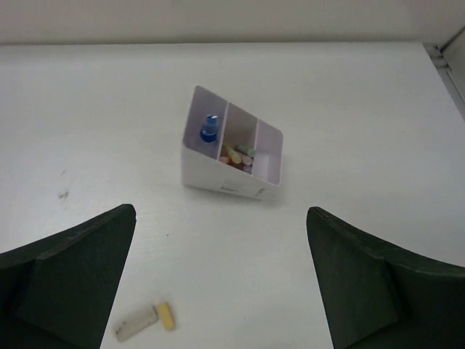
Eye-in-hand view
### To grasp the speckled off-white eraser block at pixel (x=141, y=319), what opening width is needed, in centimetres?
about 2.5 cm

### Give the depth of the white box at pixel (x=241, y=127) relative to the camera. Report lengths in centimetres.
about 43.6 cm

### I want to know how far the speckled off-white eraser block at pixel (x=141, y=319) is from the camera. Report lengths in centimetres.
about 36.4 cm

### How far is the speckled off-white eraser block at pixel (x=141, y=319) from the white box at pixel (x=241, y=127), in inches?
about 11.9 in

